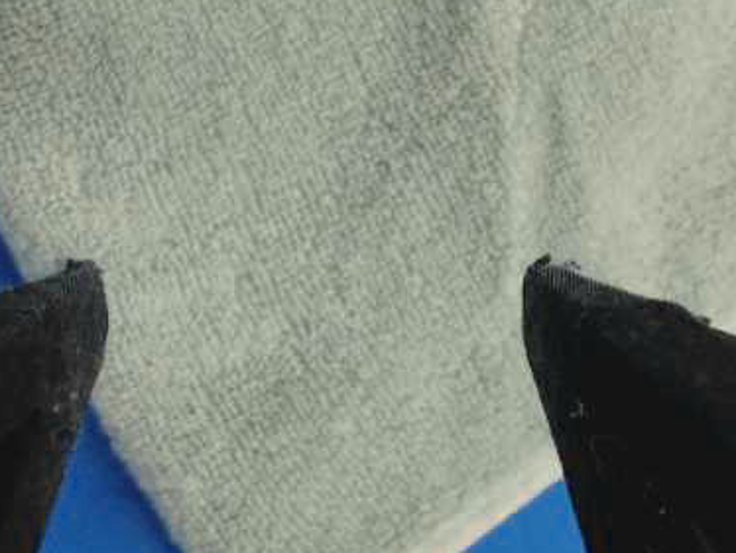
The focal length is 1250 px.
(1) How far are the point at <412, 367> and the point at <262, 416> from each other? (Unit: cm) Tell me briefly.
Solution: About 3.4 cm, straight-line.
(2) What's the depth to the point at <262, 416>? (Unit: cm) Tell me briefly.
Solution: Roughly 26.7 cm.
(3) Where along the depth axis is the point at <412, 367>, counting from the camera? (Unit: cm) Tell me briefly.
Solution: The depth is 27.4 cm.
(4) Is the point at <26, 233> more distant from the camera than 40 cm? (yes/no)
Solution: no
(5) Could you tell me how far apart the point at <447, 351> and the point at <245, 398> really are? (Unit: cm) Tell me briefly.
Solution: About 4.6 cm.
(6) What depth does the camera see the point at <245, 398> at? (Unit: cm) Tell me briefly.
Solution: I'd say 26.5 cm.
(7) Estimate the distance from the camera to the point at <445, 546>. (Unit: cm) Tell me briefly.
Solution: It's roughly 28.2 cm from the lens.
